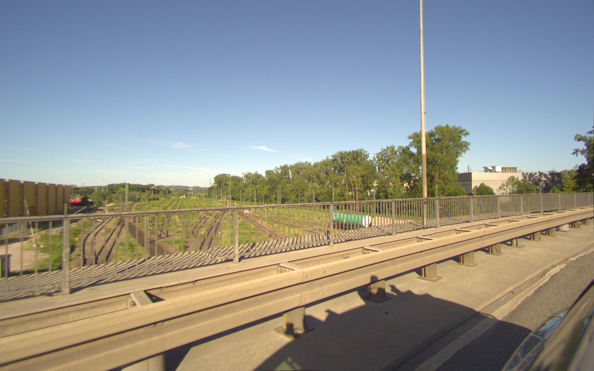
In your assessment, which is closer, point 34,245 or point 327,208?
point 327,208

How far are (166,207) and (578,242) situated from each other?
941 cm

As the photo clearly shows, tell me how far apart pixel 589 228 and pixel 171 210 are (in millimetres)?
12239

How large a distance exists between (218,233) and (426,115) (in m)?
67.4

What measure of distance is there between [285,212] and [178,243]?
2231 inches

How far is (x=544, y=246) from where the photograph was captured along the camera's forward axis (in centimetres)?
690

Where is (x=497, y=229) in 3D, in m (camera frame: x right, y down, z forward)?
(3.63, 0.81, 5.45)

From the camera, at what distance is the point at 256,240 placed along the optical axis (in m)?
58.3

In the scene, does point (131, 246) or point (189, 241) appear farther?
point (189, 241)

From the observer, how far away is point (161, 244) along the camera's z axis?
58837 mm

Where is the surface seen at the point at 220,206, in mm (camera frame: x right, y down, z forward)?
(-1254, 410, 5301)

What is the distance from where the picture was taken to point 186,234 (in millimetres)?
72339

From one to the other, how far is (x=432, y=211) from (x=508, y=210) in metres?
6.19

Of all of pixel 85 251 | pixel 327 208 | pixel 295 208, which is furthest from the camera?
pixel 85 251

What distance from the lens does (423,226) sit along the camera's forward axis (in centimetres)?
1022

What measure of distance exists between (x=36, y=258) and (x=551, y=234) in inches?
2393

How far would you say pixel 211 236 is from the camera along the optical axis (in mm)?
69483

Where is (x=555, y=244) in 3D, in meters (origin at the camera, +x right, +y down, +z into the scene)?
(6.13, 1.41, 7.18)

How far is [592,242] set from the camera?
7.67 m

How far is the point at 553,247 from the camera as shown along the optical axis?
6824 millimetres

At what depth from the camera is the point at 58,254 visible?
4445 cm

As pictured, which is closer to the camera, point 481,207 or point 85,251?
point 481,207

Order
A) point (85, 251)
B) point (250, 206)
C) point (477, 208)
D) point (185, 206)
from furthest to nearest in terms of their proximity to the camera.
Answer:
1. point (85, 251)
2. point (477, 208)
3. point (250, 206)
4. point (185, 206)
